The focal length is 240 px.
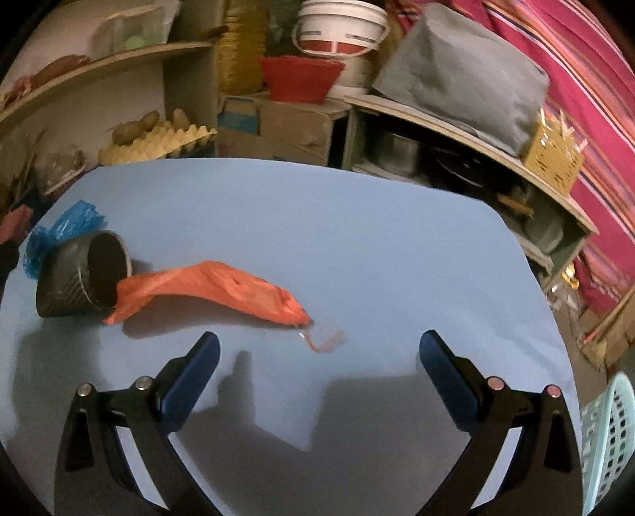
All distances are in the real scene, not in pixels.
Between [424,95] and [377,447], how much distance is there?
2.551 feet

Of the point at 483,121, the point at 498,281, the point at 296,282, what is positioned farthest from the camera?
the point at 483,121

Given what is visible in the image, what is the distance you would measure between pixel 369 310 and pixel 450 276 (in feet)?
0.298

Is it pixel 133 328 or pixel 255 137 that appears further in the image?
pixel 255 137

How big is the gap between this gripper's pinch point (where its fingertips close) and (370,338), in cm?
4.0

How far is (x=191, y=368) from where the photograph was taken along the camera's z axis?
0.078 metres

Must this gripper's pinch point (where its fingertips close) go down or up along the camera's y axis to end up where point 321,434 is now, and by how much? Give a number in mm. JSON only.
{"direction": "down", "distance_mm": 55}

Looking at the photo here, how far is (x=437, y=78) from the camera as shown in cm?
46.2

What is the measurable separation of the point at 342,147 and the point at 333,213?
46.4cm

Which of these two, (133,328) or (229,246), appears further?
(229,246)

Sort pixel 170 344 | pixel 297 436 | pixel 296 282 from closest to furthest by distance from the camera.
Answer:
1. pixel 297 436
2. pixel 170 344
3. pixel 296 282

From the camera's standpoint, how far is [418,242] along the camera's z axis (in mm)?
220

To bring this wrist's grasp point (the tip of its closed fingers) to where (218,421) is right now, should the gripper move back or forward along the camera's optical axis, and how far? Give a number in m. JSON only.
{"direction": "back", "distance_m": 0.028}

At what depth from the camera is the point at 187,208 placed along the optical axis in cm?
21.9

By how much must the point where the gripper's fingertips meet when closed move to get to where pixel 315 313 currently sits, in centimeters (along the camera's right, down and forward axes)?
(-0.3, -0.2, 2.9)

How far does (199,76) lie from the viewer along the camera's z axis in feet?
1.532

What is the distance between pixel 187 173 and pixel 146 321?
0.665 feet

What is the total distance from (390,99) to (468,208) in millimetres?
558

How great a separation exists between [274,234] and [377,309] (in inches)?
4.10

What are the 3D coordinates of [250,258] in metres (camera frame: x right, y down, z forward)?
(-0.053, -0.002, 0.185)

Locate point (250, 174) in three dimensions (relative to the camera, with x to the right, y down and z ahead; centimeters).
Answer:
(-8.0, -10.0, 26.6)

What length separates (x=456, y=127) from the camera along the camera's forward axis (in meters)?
0.510

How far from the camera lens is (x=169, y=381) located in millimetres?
65

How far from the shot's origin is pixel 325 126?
452 millimetres

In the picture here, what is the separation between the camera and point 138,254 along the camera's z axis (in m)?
0.171

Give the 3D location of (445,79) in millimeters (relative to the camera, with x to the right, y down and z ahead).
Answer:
(332, -473, 443)

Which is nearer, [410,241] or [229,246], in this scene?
[229,246]
